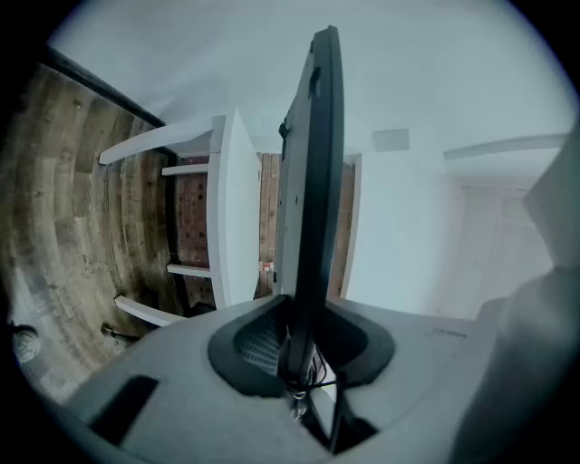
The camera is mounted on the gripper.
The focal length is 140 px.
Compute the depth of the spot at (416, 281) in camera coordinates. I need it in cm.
about 110.5 cm
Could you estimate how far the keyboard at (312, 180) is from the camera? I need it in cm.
about 6.8 cm
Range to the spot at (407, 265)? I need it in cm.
about 106.0 cm
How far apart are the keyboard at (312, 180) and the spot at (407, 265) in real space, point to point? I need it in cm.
about 151.3 cm
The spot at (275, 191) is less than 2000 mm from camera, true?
yes
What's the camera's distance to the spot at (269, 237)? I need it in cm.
about 106.9 cm
